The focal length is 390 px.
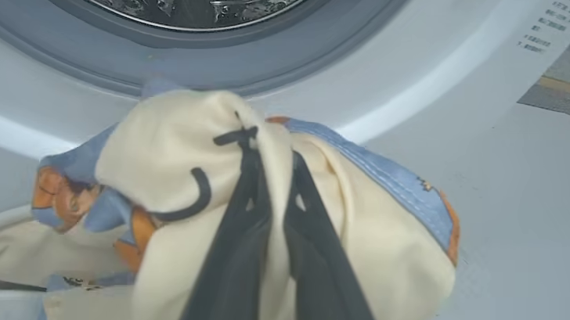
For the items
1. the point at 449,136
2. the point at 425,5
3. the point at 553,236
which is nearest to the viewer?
the point at 425,5

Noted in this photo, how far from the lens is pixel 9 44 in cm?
25.4

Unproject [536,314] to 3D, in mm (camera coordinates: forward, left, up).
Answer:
(698, -450, -277)

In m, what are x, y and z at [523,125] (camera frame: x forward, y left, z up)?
(1.103, -0.700, 0.100)

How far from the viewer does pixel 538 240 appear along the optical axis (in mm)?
818

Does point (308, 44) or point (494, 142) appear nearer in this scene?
point (308, 44)

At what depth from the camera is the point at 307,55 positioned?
0.933 ft

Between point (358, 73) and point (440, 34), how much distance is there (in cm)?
6.8

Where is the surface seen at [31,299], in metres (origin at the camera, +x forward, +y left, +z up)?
(0.358, 0.230, -0.126)

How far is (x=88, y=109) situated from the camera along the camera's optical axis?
1.011 feet

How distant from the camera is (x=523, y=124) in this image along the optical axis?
110.9 cm

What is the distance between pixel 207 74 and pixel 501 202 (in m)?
0.797

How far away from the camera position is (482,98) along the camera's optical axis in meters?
0.318

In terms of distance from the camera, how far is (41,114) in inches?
12.00

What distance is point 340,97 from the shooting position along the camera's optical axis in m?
0.325

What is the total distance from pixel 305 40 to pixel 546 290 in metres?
0.747

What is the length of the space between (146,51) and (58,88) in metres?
0.072

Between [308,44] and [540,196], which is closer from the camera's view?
[308,44]

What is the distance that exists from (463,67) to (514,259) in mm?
625

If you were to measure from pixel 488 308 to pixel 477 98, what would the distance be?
0.502 m

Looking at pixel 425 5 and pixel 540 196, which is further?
pixel 540 196

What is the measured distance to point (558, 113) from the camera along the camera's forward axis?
1223mm

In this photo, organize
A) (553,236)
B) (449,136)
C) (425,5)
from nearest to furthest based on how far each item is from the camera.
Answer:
(425,5)
(449,136)
(553,236)
